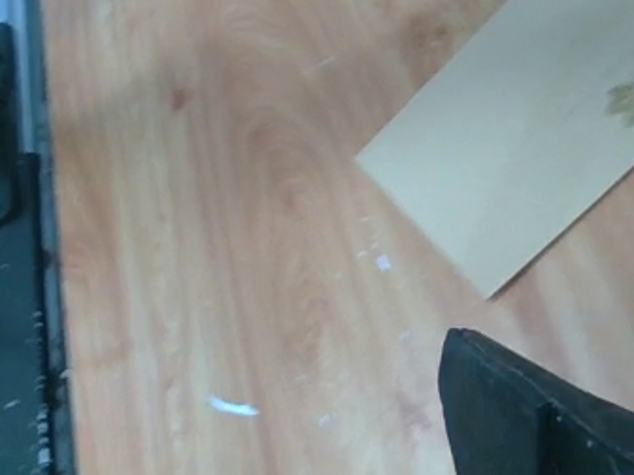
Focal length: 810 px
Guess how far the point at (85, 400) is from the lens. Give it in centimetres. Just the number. 46.7
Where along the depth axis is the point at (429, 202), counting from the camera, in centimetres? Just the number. 39.3
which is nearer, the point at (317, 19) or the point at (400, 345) point at (400, 345)
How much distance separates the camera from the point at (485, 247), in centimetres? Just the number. 36.9
